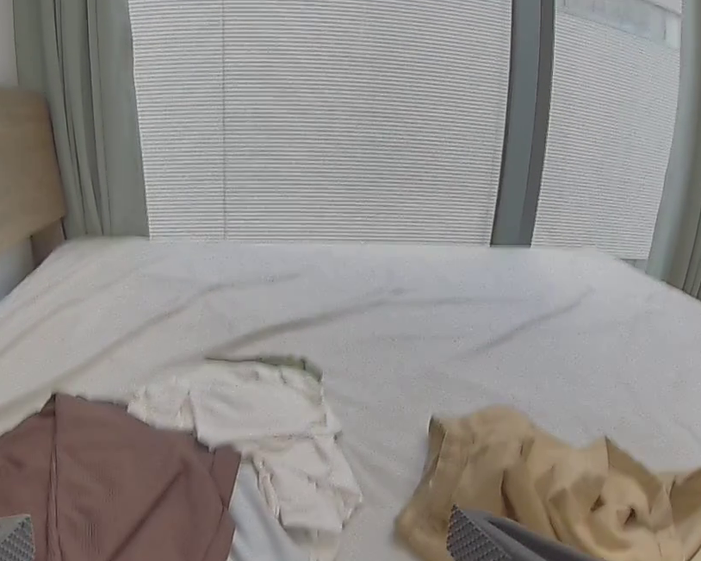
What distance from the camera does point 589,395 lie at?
0.703m

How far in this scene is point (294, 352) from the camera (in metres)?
0.730

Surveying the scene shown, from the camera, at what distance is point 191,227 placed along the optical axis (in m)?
1.467

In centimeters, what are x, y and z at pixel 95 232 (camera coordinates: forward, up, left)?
(125.8, 16.3, 80.0)

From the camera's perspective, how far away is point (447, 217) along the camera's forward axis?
1732 mm

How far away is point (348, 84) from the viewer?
4.865ft

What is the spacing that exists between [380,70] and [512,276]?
81.4 centimetres

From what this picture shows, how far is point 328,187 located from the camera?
1.568 metres

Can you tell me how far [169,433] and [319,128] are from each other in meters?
1.262

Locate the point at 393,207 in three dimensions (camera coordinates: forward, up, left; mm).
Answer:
(1657, 267, -160)

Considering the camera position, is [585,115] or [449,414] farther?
[585,115]

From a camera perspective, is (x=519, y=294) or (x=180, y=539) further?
(x=519, y=294)

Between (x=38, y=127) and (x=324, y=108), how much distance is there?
3.026 ft

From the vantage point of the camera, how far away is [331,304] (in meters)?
0.943

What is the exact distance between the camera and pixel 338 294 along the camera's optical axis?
1002mm

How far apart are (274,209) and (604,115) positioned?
1.345m

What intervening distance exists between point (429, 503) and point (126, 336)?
559 millimetres

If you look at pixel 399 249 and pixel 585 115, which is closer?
pixel 399 249

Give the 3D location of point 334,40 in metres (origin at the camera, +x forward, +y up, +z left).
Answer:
(1.425, 0.807, 0.024)

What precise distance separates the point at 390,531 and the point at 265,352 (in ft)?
1.220

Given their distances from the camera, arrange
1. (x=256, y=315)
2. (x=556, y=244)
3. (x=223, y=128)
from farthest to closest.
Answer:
1. (x=556, y=244)
2. (x=223, y=128)
3. (x=256, y=315)

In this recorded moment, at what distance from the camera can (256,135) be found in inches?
56.99

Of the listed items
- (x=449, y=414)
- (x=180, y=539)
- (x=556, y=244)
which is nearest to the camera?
(x=180, y=539)
